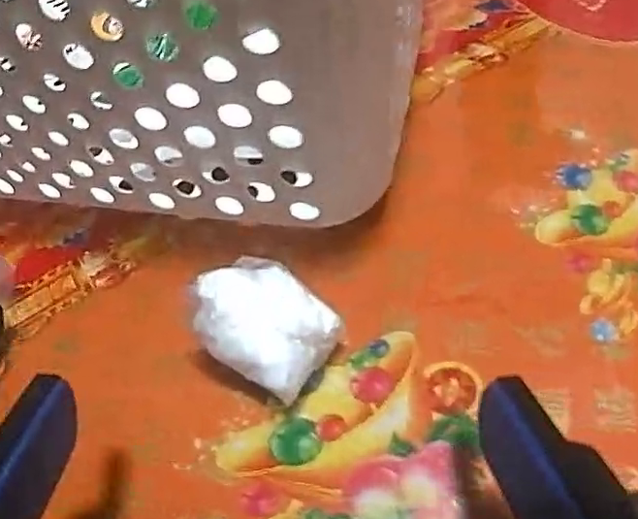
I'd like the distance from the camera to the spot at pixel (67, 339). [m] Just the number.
0.181

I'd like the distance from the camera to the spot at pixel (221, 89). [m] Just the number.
0.136

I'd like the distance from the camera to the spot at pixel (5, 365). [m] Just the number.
0.177

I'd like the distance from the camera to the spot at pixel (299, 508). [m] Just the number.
0.142

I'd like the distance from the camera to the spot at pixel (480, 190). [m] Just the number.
0.199

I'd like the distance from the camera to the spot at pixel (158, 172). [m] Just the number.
0.168

